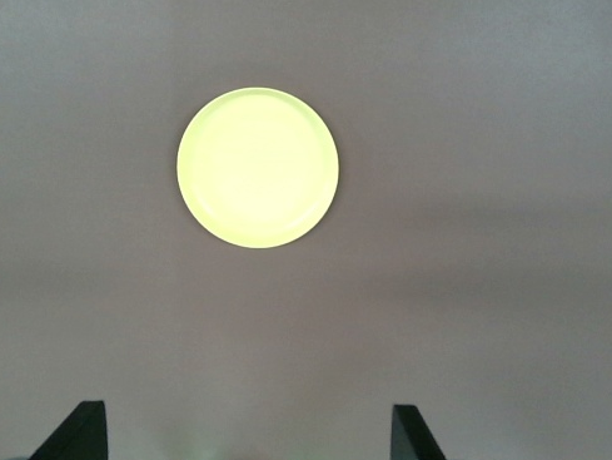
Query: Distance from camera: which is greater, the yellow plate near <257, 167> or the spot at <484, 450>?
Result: the spot at <484, 450>
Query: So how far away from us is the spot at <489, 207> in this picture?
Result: about 597 mm
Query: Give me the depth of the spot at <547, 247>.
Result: about 615 mm
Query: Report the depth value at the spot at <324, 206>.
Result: about 574 mm
